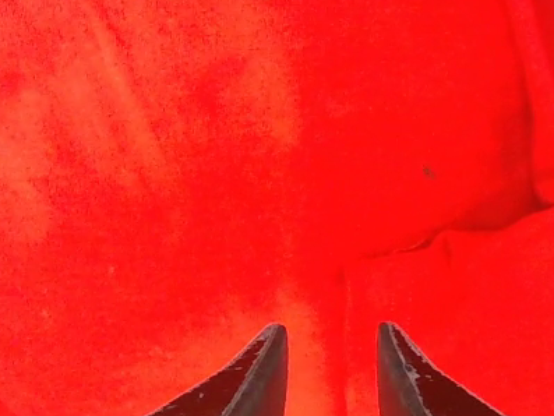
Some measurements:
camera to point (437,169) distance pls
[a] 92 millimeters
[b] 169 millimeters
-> b
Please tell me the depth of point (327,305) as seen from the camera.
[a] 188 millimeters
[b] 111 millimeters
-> a
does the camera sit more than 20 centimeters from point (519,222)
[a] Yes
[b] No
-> b
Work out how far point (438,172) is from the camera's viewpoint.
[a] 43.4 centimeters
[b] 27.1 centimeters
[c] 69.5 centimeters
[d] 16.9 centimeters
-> d
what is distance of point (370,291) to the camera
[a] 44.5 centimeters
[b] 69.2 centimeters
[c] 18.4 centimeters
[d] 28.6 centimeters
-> c
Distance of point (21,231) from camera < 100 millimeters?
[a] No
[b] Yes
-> a
